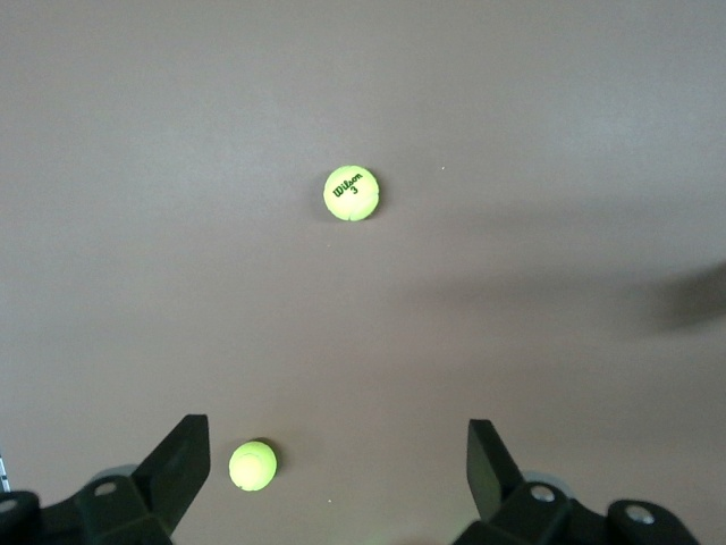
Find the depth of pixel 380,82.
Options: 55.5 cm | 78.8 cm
55.5 cm
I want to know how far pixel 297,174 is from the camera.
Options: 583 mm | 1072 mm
583 mm
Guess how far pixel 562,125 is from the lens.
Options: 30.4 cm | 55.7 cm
55.7 cm
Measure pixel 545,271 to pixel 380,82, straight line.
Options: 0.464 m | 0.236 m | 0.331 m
0.331 m
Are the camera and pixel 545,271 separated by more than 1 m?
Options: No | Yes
No
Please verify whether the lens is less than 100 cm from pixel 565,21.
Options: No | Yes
Yes
